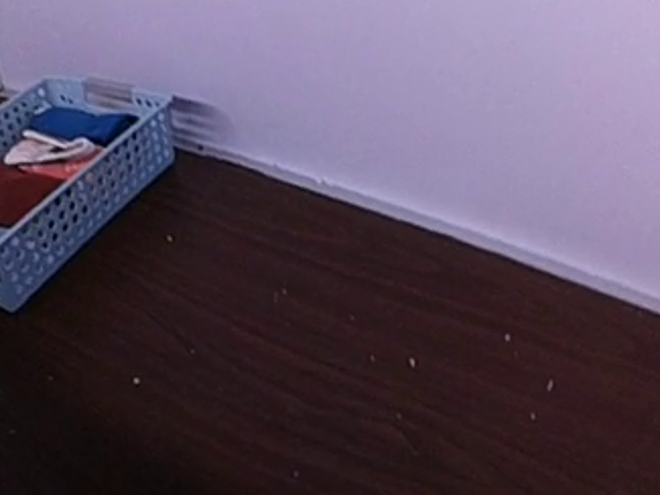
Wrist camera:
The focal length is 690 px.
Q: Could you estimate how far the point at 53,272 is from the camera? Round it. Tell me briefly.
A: The estimated depth of the point at 53,272 from the camera is 0.64 m.
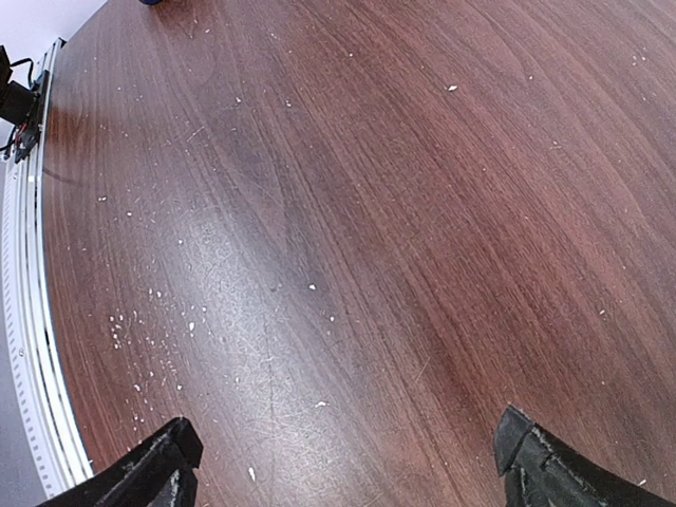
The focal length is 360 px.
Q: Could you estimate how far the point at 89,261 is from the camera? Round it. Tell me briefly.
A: The estimated depth of the point at 89,261 from the camera is 0.27 m.
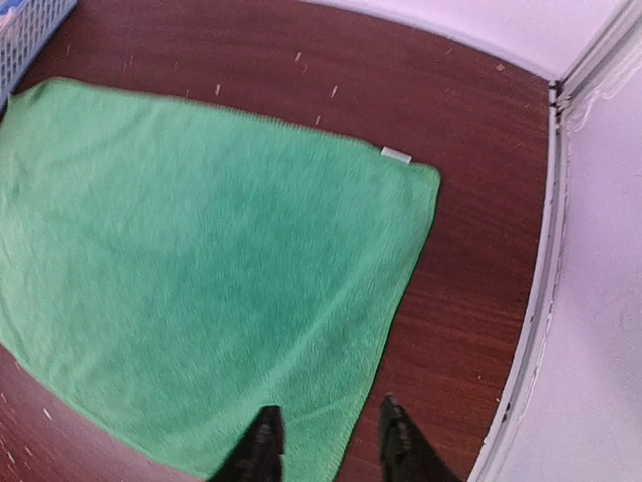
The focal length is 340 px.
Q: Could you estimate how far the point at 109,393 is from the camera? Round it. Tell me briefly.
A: The estimated depth of the point at 109,393 from the camera is 0.23 m.
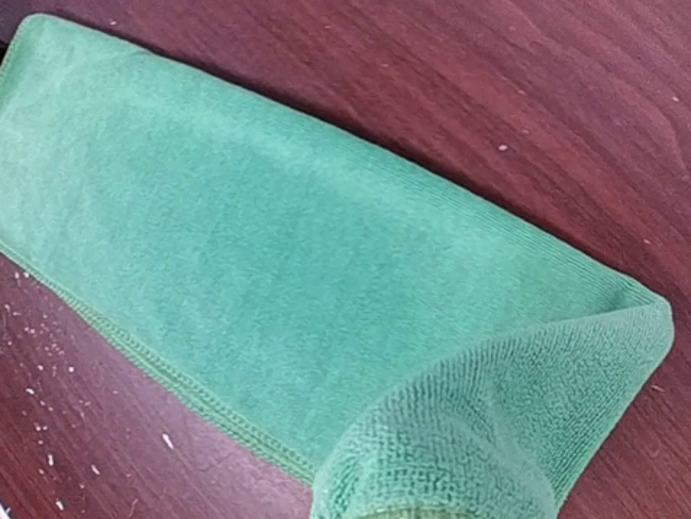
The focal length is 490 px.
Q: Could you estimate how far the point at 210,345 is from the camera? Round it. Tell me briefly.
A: The estimated depth of the point at 210,345 from the camera is 0.23 m.
